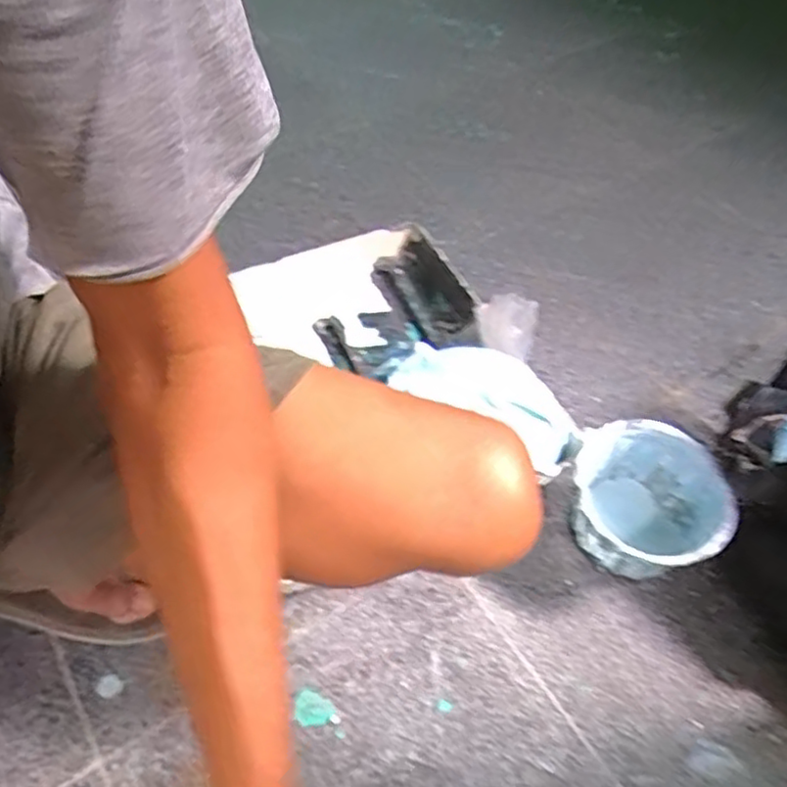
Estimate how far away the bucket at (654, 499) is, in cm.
58.0
